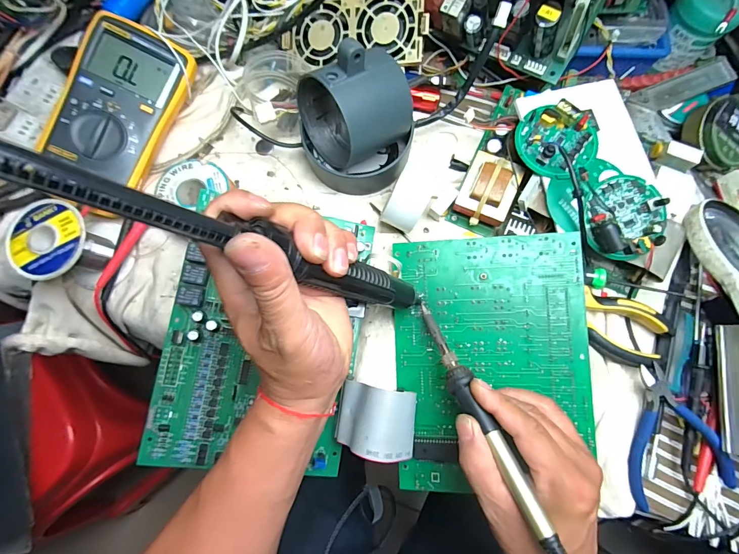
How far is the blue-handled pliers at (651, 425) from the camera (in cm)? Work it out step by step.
Edge pixels: (644, 364), (644, 513)
Real span parallel to the image plane ≈ 12.2 cm
Apparent span = 513 - 364 = 149 px
Focal length ≈ 370 px
Distance = focal length * real span / apparent span = 370 * 12.2 / 149 = 30.3 cm
